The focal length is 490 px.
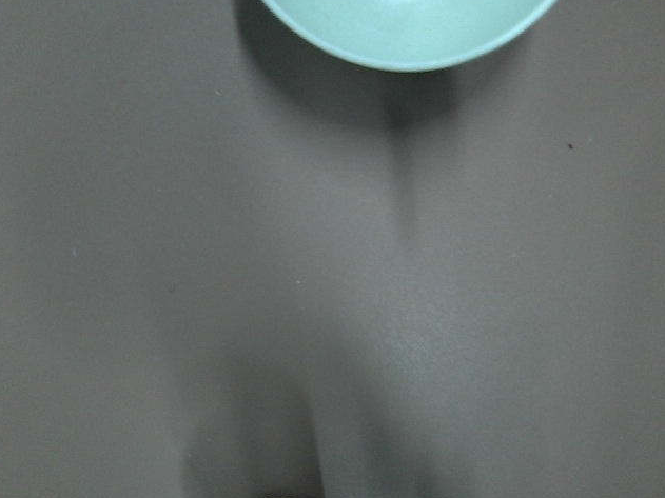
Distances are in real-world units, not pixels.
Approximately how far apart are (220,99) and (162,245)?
3.12 inches

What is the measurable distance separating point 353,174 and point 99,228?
13.2cm

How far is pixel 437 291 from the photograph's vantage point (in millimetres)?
254

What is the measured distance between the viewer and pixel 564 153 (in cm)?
23.6

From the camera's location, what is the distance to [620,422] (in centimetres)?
27.1

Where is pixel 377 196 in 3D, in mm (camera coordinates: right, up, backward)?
(23, 26, -242)

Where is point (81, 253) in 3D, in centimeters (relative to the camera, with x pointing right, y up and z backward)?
(-12.9, -0.2, -25.1)

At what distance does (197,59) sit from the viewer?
22.7cm

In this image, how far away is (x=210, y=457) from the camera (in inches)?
10.98

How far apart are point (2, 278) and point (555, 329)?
0.958 ft

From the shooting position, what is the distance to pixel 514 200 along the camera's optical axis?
24.2cm

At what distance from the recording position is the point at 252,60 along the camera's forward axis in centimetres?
22.7

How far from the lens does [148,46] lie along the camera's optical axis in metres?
0.226

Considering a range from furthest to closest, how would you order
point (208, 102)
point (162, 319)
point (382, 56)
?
point (162, 319), point (208, 102), point (382, 56)

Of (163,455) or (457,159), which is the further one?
(163,455)

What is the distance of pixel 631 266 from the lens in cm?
25.0

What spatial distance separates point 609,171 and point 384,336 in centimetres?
13.9

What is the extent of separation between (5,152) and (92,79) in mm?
58

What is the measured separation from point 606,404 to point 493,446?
0.216 feet

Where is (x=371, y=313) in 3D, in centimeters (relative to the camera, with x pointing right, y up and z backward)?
(2.1, -3.4, -25.7)

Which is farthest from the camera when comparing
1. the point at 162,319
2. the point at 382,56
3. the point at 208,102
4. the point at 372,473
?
the point at 372,473

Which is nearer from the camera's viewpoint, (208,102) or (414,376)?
(208,102)

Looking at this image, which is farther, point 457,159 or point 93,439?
point 93,439
